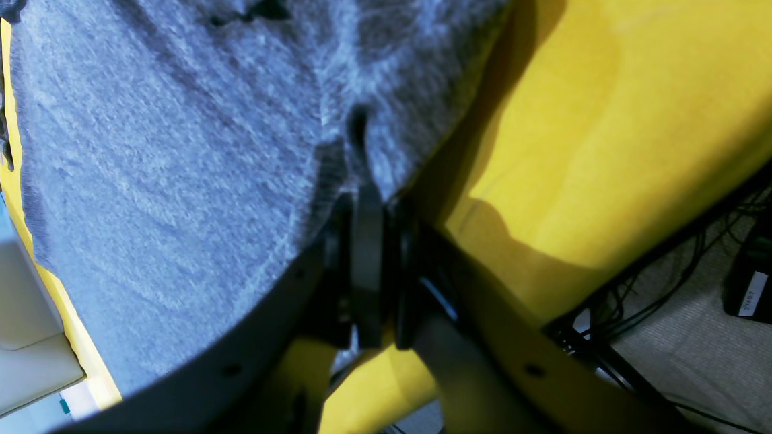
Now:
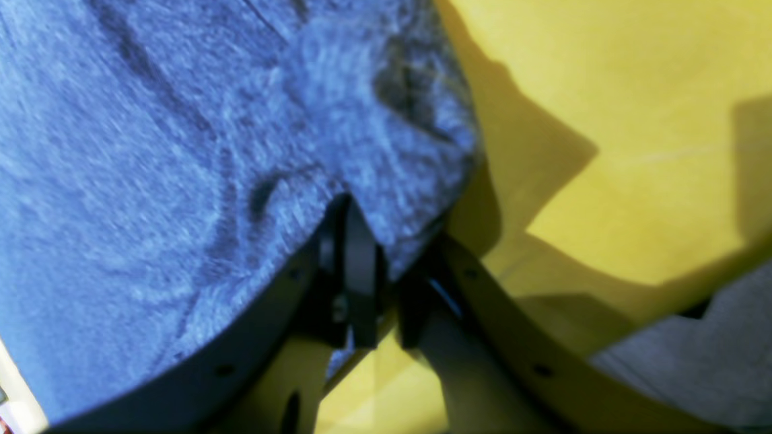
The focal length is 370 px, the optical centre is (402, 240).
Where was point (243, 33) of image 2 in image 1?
out of view
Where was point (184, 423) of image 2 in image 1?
on the gripper
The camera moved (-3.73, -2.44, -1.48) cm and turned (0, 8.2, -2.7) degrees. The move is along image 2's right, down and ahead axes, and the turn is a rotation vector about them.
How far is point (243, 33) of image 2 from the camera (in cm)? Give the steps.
Same point in image 1: out of view, so can't triangulate
Estimated depth ≈ 12.9 cm
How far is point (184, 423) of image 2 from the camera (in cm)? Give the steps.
Same point in image 1: it moves with the camera, so can't triangulate
Estimated depth ≈ 4.8 cm
